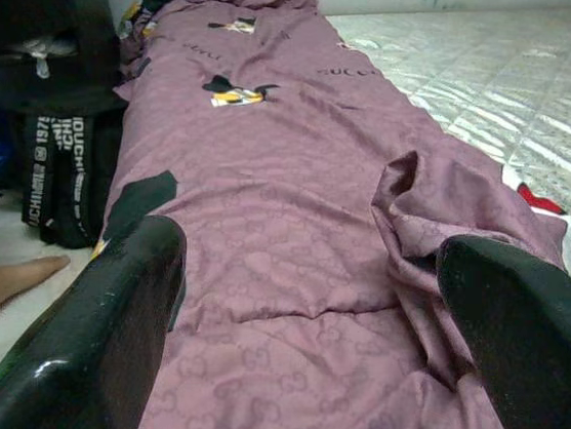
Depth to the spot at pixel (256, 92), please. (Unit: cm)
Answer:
67.7 centimetres
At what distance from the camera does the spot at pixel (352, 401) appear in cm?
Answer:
21.4 centimetres
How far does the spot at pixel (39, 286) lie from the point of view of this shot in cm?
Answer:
90.4 centimetres
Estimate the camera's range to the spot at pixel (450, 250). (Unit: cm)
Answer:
9.8 centimetres
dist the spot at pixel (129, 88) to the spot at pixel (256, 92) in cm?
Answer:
54.8 centimetres
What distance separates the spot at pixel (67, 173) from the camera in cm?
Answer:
93.6 centimetres
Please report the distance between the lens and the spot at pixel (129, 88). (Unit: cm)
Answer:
107.4 centimetres
